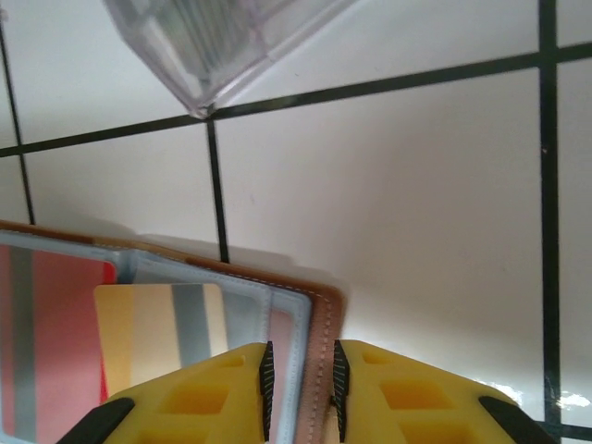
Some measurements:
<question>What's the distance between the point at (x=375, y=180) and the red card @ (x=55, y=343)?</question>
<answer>Approx. 5.6 inches.</answer>
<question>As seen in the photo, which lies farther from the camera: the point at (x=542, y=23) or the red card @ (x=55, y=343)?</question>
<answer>The red card @ (x=55, y=343).</answer>
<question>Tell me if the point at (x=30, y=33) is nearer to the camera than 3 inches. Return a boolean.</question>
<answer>False</answer>
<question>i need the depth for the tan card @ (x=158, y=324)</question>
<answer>Approx. 5.2 inches.</answer>
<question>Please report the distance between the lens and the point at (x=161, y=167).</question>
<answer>Approx. 5.4 inches.</answer>
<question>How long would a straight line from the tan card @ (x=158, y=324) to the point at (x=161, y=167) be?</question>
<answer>Approx. 2.3 inches.</answer>
